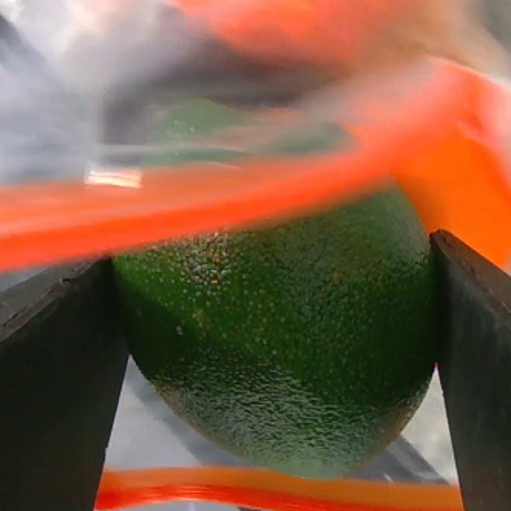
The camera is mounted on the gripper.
Query: Determine the physical width of the green fruit at [286, 338]. Give it in centimetres. Leave out the unit.
Result: 5.8
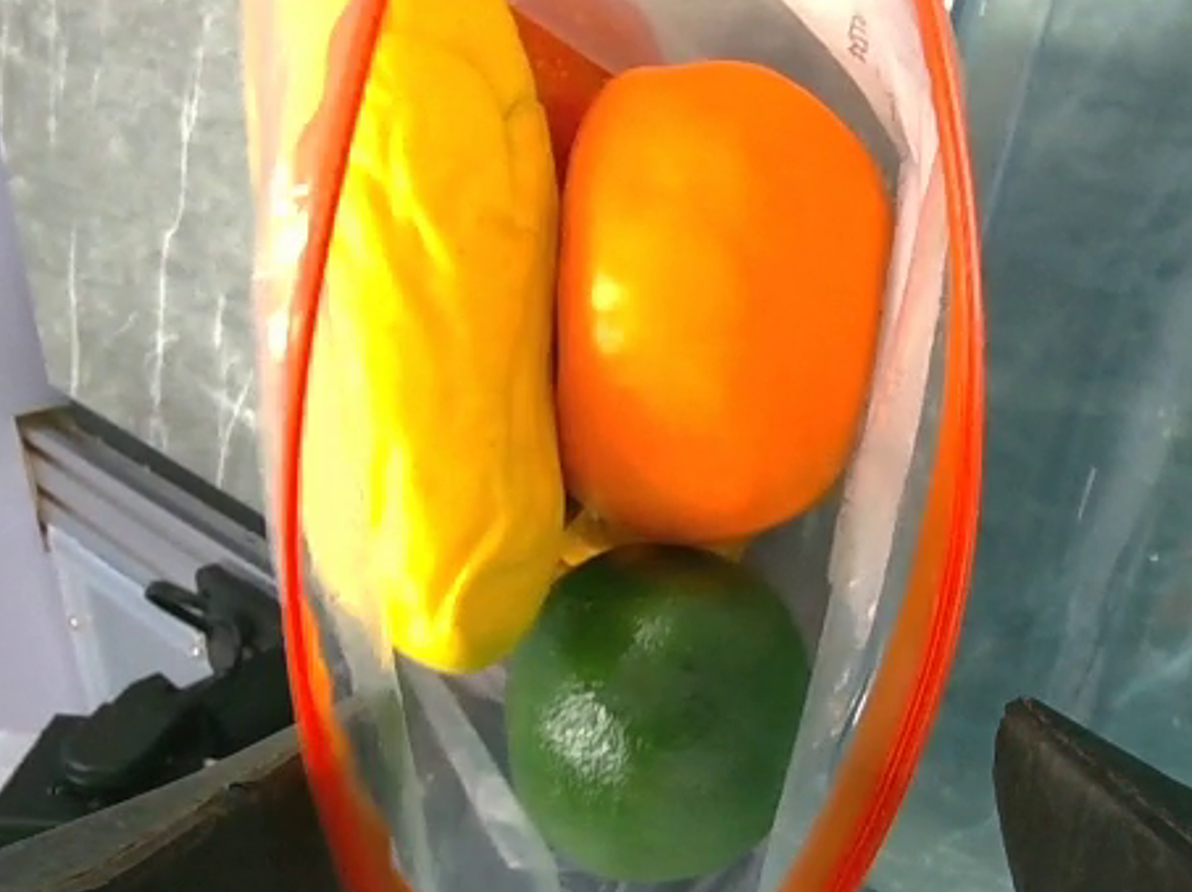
Query: Determine the physical width of the orange round at [727, 219]. Give it in centimetres. Leave out the unit.
Result: 5.2
